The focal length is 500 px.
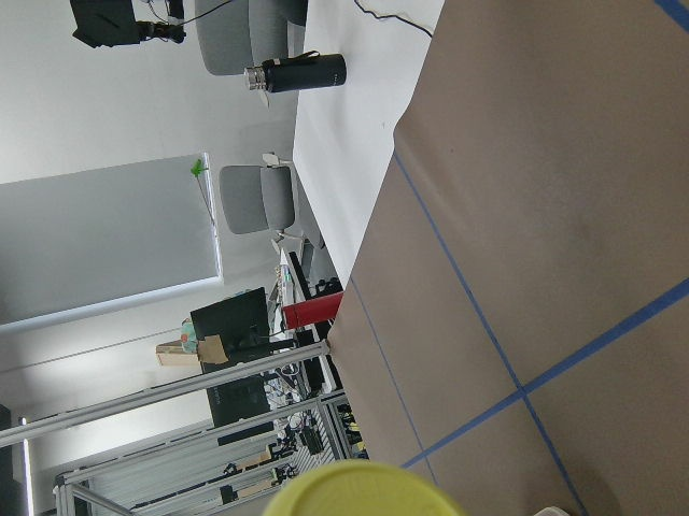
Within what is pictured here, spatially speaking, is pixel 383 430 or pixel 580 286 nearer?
pixel 580 286

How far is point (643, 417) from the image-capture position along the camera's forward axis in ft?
1.430

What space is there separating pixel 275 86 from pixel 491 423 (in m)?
0.829

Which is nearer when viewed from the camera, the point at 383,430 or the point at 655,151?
the point at 655,151

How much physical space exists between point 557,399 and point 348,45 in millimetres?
880

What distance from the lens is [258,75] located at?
1.097 meters

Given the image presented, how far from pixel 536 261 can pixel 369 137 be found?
0.662 metres

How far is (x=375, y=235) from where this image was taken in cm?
93.1

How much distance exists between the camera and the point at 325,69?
3.722ft

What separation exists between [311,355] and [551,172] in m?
1.046

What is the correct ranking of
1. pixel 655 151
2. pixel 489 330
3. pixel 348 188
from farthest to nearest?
pixel 348 188 → pixel 489 330 → pixel 655 151

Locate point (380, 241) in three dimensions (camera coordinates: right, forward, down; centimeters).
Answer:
(6.3, 90.8, -2.8)

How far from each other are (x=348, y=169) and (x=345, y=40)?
0.309 m

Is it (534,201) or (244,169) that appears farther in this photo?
(244,169)

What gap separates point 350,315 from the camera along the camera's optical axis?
1.184 meters

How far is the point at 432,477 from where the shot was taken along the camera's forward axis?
0.928 meters

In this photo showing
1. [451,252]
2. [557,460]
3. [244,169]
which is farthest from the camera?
[244,169]

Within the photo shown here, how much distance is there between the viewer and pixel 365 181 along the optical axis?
1193 millimetres

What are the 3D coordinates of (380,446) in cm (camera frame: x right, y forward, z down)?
(8.2, 118.1, 45.2)

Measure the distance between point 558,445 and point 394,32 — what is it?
727 mm

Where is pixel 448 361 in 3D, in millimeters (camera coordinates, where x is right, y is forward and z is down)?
(158, 765, 162)

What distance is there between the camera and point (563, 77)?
0.437 meters

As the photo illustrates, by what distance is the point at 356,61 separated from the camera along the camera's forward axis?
1090 mm
